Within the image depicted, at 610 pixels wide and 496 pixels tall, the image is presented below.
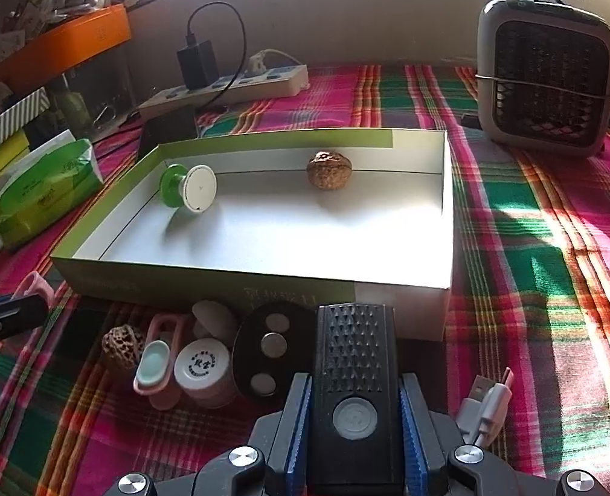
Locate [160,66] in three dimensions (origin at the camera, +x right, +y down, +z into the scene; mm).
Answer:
(-281, -349, 615)

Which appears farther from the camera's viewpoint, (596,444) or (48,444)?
(48,444)

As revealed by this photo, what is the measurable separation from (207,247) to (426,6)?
51.0cm

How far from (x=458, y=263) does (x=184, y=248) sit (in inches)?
6.75

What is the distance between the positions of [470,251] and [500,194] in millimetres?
69

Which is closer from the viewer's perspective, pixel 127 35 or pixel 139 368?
pixel 139 368

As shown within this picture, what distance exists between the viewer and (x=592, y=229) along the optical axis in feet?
0.62

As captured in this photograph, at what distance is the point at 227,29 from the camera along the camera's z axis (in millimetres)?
562

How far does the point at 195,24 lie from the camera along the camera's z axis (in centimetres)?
56.1

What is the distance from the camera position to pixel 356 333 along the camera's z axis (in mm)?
120

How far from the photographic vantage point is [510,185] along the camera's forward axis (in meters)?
0.24

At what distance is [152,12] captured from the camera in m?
0.55

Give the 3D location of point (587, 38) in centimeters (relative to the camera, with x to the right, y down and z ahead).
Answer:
(20.1, -16.8, 18.5)

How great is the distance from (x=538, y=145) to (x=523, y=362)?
0.21 m

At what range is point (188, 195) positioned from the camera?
0.832 feet

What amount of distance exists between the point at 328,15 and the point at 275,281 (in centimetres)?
54.0

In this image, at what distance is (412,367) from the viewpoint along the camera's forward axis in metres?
0.15

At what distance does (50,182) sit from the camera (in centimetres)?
31.9

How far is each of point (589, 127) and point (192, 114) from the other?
0.43m

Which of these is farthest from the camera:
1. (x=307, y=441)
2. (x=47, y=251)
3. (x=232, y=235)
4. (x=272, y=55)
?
(x=272, y=55)

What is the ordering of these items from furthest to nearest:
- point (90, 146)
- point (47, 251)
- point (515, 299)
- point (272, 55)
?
point (272, 55) → point (90, 146) → point (47, 251) → point (515, 299)

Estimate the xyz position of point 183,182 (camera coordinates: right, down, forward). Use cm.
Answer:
(-8.6, -4.7, 25.1)
